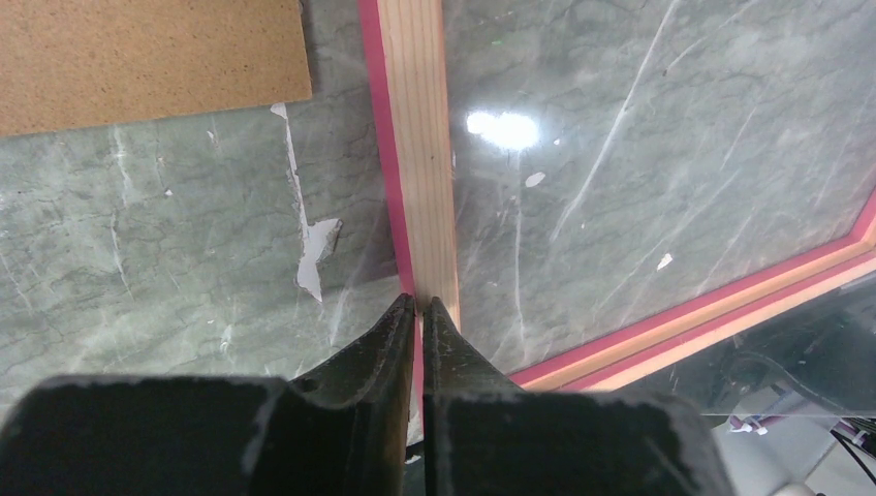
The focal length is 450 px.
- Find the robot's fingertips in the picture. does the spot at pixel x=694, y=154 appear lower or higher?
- higher
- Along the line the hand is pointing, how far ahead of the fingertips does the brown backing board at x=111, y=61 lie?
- 1.1 cm
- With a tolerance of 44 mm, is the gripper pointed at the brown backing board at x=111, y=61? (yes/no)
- no
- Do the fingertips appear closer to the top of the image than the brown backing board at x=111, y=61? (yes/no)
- no
